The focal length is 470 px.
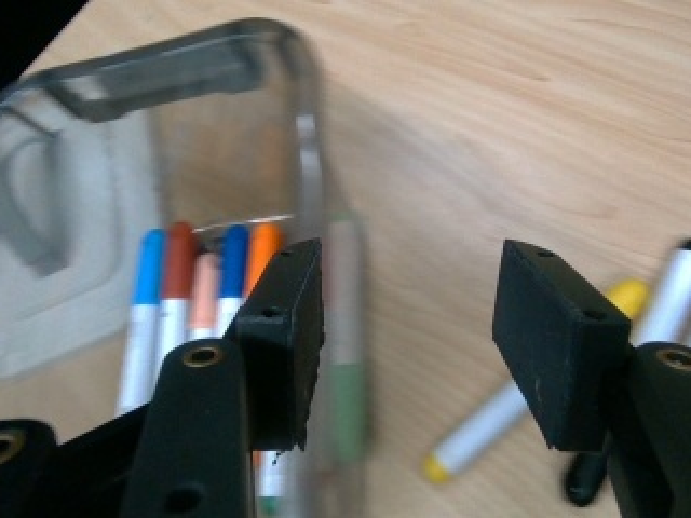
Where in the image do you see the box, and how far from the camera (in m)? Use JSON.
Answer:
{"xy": [301, 130], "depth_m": 0.156}

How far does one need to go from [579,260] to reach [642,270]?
0.029 m

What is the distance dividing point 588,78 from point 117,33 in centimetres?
38.5

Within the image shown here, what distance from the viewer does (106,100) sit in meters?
0.218

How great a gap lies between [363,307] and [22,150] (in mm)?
286

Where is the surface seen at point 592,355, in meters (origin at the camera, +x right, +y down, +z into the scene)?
(0.038, 0.015, 0.071)

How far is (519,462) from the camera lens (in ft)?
0.711

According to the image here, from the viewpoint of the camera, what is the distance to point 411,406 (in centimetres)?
24.0

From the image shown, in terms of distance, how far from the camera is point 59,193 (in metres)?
0.353

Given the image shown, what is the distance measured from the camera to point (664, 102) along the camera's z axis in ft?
0.828

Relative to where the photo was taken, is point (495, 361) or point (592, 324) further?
point (495, 361)

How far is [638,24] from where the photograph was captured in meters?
0.272

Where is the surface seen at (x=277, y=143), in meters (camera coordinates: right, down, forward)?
(-0.046, -0.079, 0.322)

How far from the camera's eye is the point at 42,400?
310 millimetres

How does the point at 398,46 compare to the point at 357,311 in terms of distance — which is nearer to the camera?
the point at 357,311

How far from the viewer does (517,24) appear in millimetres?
298

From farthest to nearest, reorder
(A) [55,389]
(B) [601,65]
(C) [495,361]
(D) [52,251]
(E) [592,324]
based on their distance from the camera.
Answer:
(D) [52,251]
(A) [55,389]
(B) [601,65]
(C) [495,361]
(E) [592,324]

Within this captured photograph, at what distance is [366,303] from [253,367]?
0.191 meters
